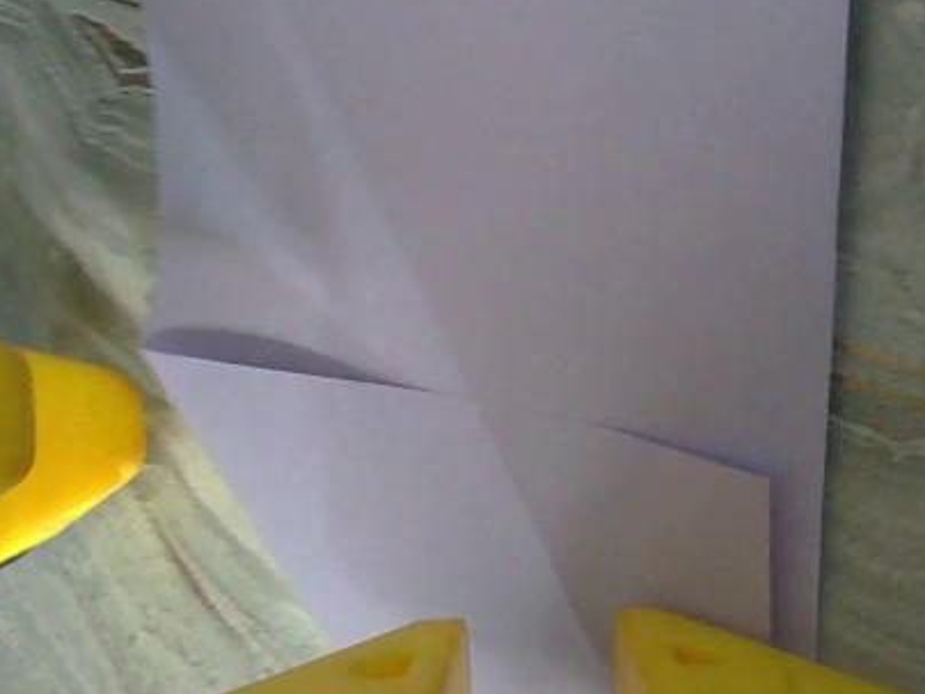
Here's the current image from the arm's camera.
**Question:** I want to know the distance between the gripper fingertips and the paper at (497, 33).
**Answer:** 2.6 inches away.

